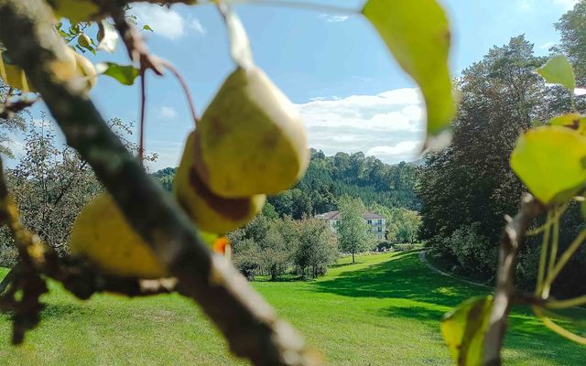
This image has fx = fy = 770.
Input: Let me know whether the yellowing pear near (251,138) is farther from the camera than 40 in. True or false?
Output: False.
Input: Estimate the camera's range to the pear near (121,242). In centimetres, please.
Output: 44 cm.
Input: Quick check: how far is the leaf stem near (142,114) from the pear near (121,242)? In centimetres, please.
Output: 7 cm.
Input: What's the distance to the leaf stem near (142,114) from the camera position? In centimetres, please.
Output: 44 cm.
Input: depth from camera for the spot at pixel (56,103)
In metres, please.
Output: 0.43 m.
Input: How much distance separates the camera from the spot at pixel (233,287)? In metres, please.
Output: 0.42 m.
